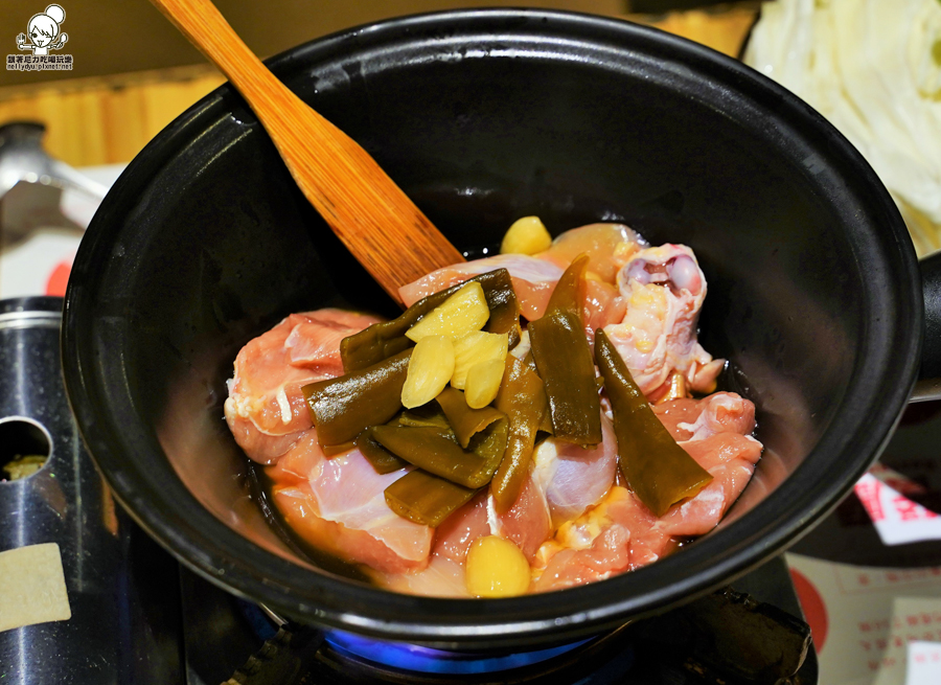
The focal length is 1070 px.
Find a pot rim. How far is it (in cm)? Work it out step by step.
Position in the image: (520, 612)
Edges: (81, 430), (915, 361)
Size in pixels = √((915 - 81)² + (430 - 361)²) = 837 px
Physical size ≈ 21.6 cm
Distance = focal length × physical size / size in pixels = 1070 × 21.6 / 837 = 27.6 cm
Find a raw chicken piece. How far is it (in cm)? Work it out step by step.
Position in the image: (635, 522)
Edges: (538, 591), (754, 417)
Size in pixels = √((754 - 538)² + (591 - 417)²) = 277 px
Physical size ≈ 8.8 cm
Distance = focal length × physical size / size in pixels = 1070 × 8.8 / 277 = 34.0 cm
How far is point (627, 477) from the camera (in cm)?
34.9
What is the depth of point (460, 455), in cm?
33.5
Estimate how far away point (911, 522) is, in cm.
42.2
